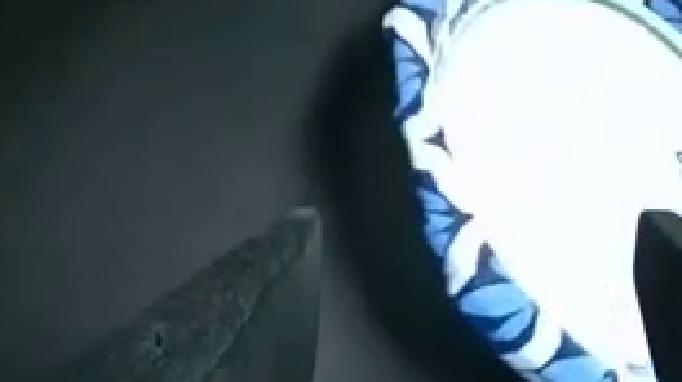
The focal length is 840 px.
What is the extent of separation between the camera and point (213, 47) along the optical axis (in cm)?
23.7

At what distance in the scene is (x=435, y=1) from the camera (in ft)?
0.716

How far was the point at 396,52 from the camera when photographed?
0.207m

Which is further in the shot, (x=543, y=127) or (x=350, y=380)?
(x=543, y=127)

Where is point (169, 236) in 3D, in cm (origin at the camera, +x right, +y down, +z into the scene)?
(-4.3, 1.1, 22.0)

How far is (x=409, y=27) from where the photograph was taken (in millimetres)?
209

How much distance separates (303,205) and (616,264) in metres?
0.103

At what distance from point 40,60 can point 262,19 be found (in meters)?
0.062

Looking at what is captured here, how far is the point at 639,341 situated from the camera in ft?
0.845

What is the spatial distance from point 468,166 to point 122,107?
0.331ft

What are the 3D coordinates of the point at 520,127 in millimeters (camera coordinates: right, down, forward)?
(57, -20, 263)

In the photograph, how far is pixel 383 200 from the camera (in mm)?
243

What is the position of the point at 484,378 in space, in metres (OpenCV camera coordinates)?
(0.041, 0.052, 0.240)

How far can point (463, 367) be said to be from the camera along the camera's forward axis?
0.239 m

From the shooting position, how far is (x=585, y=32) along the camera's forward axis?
0.283 m

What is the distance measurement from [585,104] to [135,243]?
0.151m

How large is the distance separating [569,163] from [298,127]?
0.296ft

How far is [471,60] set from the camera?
26.0 cm

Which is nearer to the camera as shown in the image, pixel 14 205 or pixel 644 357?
pixel 14 205
